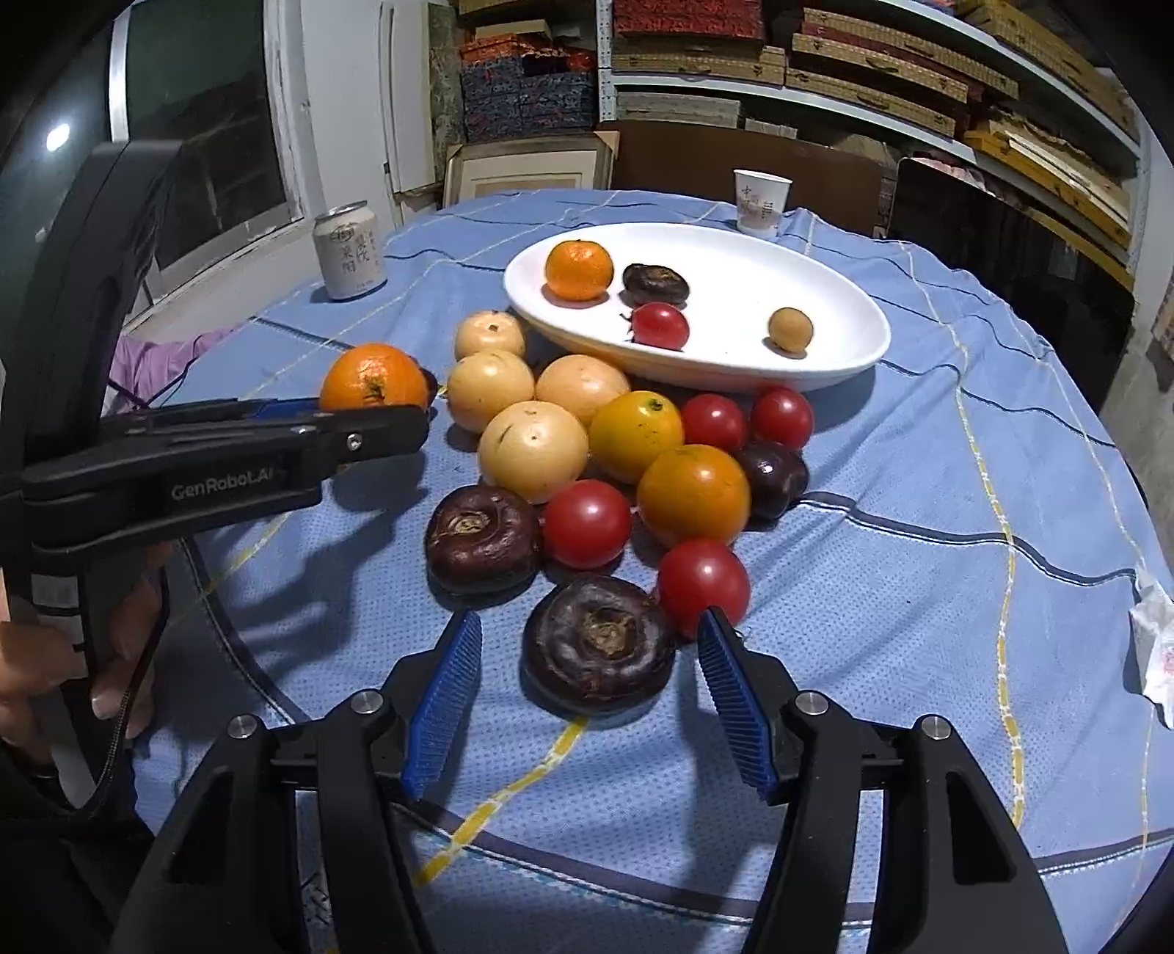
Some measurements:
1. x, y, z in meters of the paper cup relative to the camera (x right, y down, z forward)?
0.206, -0.374, 0.424
